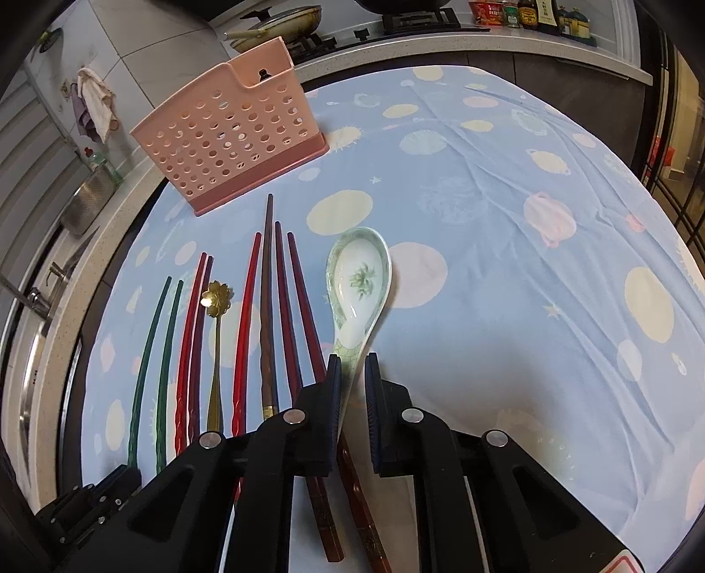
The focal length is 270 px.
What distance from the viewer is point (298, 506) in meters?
0.10

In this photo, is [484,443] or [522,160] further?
[522,160]

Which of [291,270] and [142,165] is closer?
[291,270]

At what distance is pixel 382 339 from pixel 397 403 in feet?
0.18

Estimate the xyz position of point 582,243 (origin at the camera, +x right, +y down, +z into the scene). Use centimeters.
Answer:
(14.7, -3.4, 12.8)

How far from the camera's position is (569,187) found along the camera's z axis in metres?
0.15

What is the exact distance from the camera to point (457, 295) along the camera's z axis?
14.0cm

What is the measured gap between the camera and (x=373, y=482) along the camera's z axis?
0.341 feet

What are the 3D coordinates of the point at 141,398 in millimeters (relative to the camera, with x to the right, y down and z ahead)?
(-185, 89, 171)

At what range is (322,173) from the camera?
24.3 centimetres

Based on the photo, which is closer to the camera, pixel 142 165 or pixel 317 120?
pixel 317 120

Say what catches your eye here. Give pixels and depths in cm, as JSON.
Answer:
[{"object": "white ceramic soup spoon", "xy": [359, 282], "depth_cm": 15.7}]

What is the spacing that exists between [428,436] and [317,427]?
34mm

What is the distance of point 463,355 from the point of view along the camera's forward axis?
0.403 feet

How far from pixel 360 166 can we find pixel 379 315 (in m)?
0.15

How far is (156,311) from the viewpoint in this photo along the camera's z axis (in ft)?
0.72

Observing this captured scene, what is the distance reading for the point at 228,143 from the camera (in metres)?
0.23

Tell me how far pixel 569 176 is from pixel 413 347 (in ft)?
0.64
